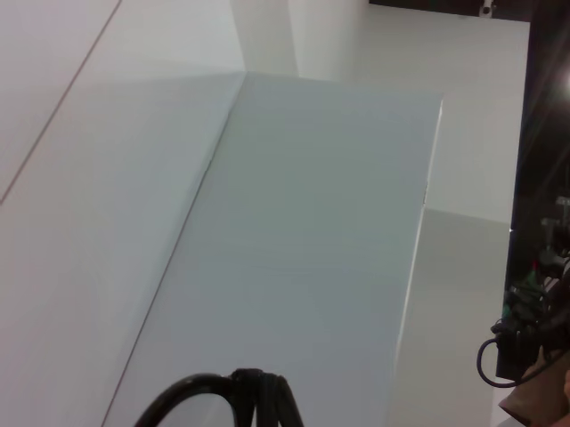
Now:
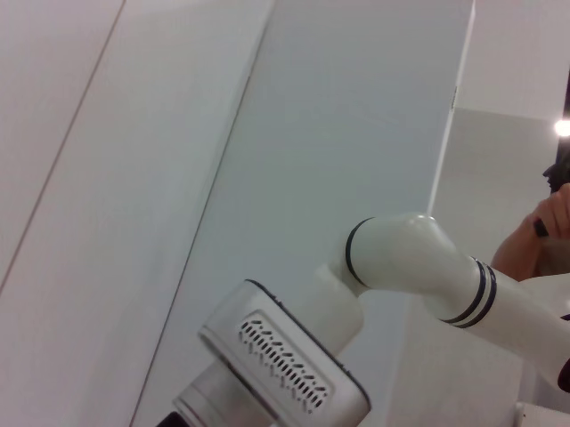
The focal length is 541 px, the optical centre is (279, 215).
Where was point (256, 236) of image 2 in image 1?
[212, 339]
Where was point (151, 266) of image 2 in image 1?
[85, 376]
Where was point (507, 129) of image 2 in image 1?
[459, 230]
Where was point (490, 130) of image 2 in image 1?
[443, 230]
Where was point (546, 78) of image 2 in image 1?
[495, 183]
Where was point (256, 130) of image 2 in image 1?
[216, 219]
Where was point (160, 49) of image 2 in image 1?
[118, 125]
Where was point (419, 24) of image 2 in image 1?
[389, 120]
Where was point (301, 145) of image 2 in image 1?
[266, 237]
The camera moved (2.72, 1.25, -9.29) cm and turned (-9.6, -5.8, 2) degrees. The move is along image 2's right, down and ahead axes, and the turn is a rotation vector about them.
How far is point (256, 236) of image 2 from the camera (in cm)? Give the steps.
Match in image 1: (212, 339)
Lens distortion: small
With the camera's turn undone = (212, 339) rotated by (9.6, 5.8, -2) degrees = (271, 247)
Disparity in x = 271 - 256 = 15 px
Pixels from centre = 271 - 279 = -8 px
Depth = (focal length * move right - pixels from centre * move ahead) / disparity = (541 * 2.72 - (-8) * (-9.29)) / 15 = (1471.52 - 74.32) / 15 = 1397.2 / 15 = 93.1 cm
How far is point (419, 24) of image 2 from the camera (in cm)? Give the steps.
Match in image 1: (389, 120)
Lens distortion: small
With the camera's turn undone = (389, 120) rotated by (9.6, 5.8, -2) degrees = (449, 14)
Disparity in x = 449 - 419 = 30 px
Pixels from centre = 449 - 279 = 170 px
Depth = (focal length * move right - pixels from centre * move ahead) / disparity = (541 * 2.72 - 170 * (-9.29)) / 30 = (1471.52 - (-1579.3)) / 30 = 3050.82 / 30 = 101.7 cm
